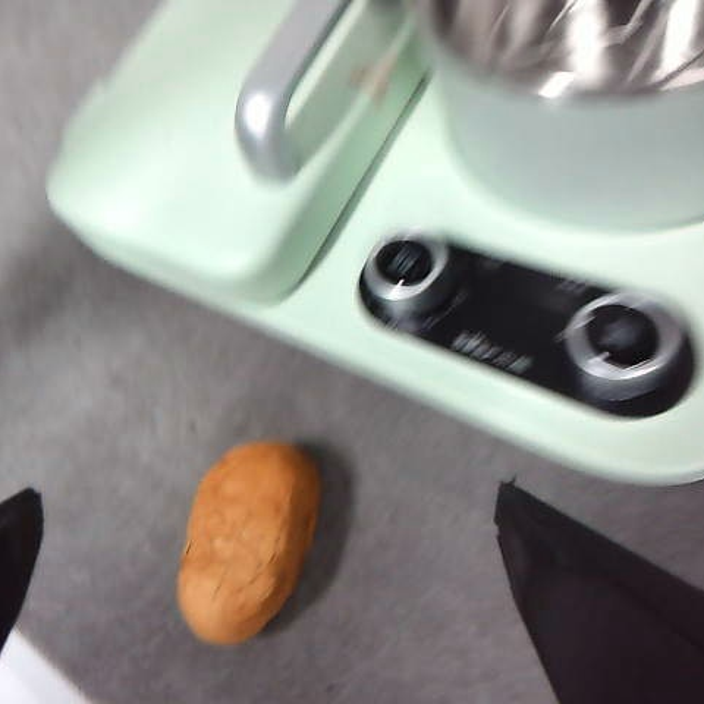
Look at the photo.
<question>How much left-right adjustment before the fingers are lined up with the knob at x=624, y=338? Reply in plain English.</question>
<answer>Measured sideways from the fingers, the position of the knob at x=624, y=338 is 12.5 cm right.</answer>
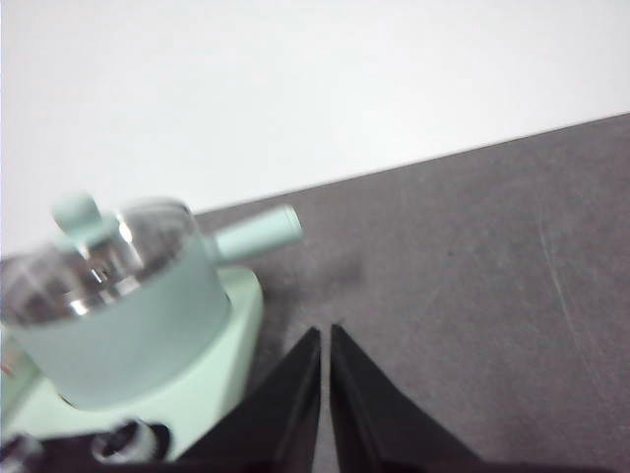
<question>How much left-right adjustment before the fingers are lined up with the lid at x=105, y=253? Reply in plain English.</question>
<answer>Measured sideways from the fingers, the position of the lid at x=105, y=253 is 16.2 cm left.</answer>
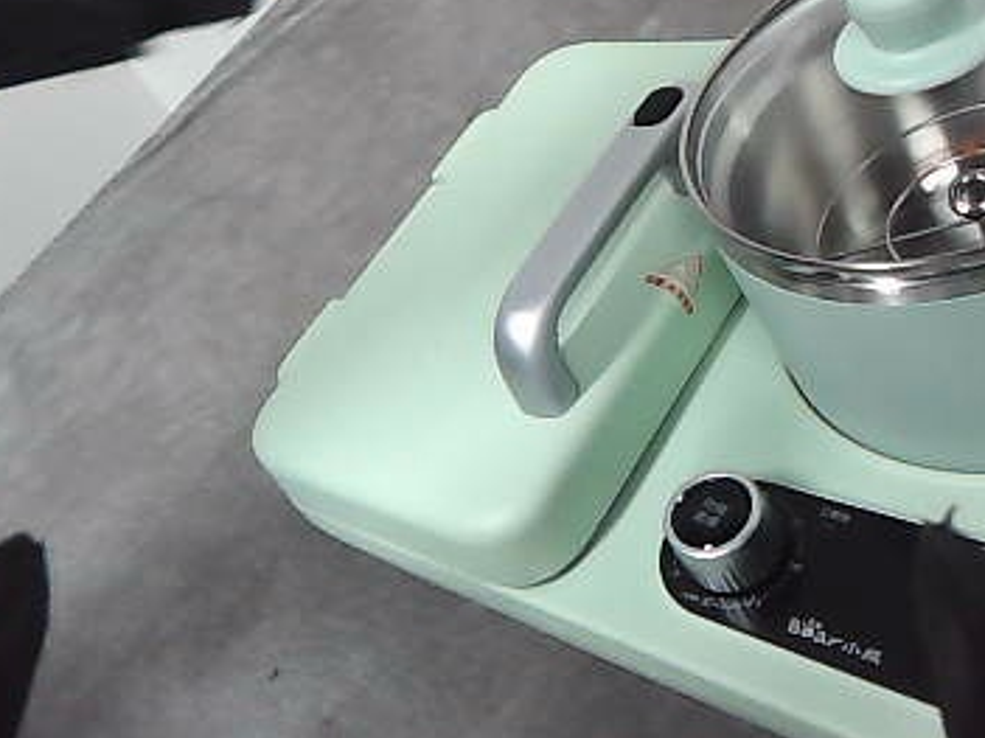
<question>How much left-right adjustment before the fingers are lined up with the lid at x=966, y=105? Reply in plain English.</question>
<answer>Measured sideways from the fingers, the position of the lid at x=966, y=105 is 13.5 cm right.</answer>
